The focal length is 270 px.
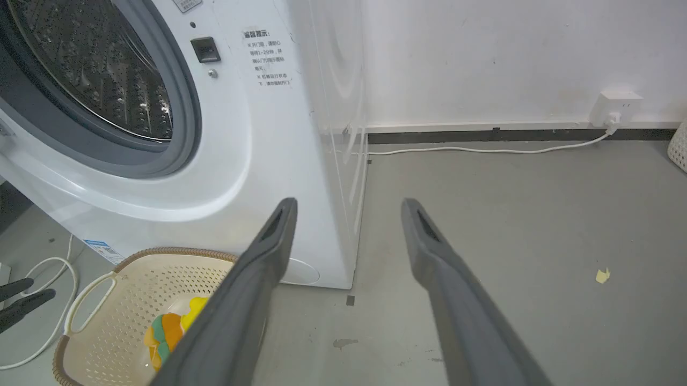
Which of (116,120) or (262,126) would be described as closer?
(262,126)

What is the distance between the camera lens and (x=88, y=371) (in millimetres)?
396

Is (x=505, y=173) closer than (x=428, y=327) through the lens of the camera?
No

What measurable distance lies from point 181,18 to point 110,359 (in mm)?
584

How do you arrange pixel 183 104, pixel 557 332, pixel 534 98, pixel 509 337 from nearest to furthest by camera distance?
pixel 509 337 → pixel 183 104 → pixel 557 332 → pixel 534 98

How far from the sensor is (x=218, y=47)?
0.245 metres

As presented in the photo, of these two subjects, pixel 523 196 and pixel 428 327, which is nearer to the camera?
pixel 428 327

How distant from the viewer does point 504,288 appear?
51.9 cm

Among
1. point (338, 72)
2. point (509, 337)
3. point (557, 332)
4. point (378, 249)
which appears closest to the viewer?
point (509, 337)

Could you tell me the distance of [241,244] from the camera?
461 mm

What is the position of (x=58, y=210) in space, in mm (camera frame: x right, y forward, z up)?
(-561, 494, -43)

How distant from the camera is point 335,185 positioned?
0.363 metres

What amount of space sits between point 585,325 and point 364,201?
0.520 meters

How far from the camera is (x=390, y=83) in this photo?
762 millimetres

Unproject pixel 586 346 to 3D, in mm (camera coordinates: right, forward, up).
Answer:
(422, 426, -271)

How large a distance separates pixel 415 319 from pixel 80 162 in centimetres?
64.1

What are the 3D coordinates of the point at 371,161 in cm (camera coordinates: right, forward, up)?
(9.8, 86.1, 9.4)

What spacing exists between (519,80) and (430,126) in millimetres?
259

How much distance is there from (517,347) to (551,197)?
30.75 inches

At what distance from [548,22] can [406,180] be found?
1.679 feet

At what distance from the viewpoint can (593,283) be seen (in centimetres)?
49.7

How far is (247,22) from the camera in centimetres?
20.9

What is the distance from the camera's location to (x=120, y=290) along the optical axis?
0.493 meters
